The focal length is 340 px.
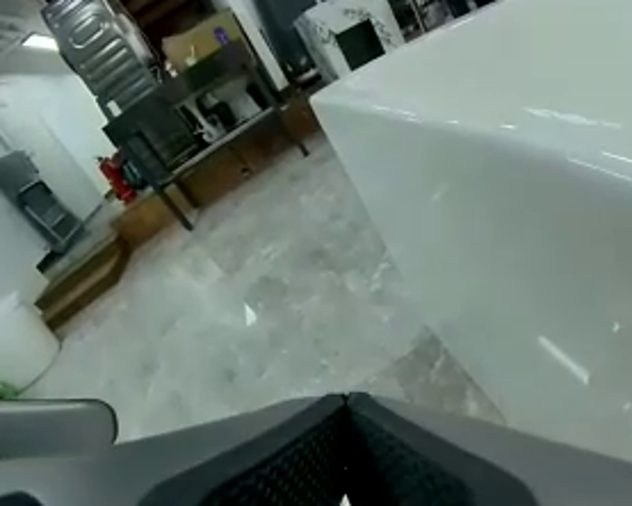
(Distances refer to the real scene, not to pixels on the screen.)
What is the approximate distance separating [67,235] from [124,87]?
5.227 feet

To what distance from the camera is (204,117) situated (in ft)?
7.31

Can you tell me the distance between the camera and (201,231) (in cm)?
210.6

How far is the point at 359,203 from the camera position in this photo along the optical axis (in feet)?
4.44

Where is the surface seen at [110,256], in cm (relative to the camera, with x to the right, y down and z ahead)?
(-154.7, 4.1, 243.8)

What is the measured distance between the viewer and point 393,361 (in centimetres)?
73.5

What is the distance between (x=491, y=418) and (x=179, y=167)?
2.21m

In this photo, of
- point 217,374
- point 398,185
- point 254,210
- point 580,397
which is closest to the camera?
point 580,397

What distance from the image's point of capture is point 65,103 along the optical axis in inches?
164.99

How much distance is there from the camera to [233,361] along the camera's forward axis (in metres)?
1.02

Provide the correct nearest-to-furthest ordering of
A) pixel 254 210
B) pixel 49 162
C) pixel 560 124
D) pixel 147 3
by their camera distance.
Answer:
pixel 560 124 < pixel 254 210 < pixel 147 3 < pixel 49 162

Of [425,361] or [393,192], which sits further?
[425,361]

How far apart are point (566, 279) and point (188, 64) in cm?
250.7

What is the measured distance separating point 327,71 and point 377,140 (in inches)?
86.85

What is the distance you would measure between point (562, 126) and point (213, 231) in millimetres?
2007

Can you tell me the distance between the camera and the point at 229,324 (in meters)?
1.18

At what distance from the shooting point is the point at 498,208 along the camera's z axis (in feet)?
0.56

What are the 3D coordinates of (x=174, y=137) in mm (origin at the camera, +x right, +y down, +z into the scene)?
(-1134, -897, 2577)

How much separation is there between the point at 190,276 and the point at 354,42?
1.69m

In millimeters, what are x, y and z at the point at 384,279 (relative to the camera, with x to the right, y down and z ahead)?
(191, 75, 951)

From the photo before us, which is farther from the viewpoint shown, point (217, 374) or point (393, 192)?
point (217, 374)

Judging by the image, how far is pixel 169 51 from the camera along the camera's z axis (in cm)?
207.8

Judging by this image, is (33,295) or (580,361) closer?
(580,361)
